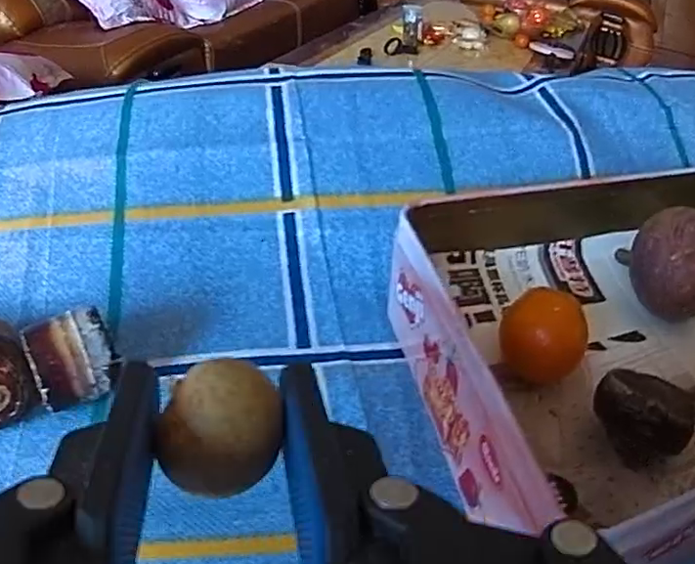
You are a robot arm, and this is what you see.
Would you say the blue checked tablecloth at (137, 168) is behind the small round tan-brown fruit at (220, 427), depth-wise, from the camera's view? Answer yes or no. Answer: Yes
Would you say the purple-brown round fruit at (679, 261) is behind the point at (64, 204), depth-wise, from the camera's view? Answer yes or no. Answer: No
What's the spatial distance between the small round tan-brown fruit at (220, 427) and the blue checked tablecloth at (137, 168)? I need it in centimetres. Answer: Roughly 20.3 centimetres
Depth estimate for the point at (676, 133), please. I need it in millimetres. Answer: Roughly 320 millimetres
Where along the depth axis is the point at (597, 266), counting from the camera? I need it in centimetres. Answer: Roughly 27.7 centimetres
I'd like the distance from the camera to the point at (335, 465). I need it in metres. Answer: Roughly 0.091 metres
